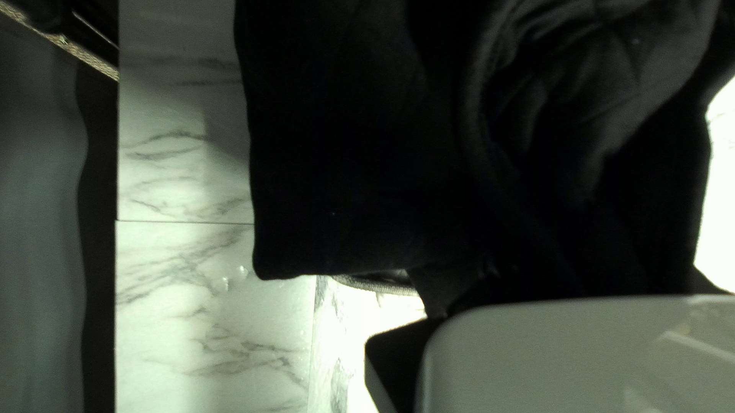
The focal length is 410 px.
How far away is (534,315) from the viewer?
0.246ft

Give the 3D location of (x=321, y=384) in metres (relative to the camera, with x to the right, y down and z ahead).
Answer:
(-0.045, 0.157, 0.384)

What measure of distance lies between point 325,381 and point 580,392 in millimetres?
355

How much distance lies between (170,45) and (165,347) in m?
0.236

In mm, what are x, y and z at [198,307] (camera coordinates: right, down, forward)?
(-141, 75, 339)

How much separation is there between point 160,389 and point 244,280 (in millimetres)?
110

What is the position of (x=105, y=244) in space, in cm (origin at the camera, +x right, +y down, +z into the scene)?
(-19.9, 2.1, 31.1)

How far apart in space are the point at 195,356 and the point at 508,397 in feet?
1.108

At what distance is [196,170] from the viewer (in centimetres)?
32.4

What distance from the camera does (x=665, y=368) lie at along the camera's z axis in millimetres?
65

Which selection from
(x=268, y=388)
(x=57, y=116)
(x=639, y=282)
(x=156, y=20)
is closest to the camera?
(x=639, y=282)

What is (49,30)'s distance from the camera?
0.264 m

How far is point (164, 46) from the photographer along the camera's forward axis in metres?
0.305

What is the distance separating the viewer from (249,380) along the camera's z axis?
1.186 ft

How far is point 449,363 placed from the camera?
69mm

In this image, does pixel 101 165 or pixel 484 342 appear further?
pixel 101 165

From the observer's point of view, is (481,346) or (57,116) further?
(57,116)

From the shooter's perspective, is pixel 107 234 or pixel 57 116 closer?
pixel 57 116

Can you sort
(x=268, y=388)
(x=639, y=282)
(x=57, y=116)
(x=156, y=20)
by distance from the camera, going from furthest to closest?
(x=268, y=388), (x=156, y=20), (x=57, y=116), (x=639, y=282)

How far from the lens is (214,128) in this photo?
32.4cm

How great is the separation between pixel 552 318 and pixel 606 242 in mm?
60

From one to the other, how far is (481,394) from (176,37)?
332 millimetres

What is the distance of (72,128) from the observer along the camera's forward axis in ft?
0.944
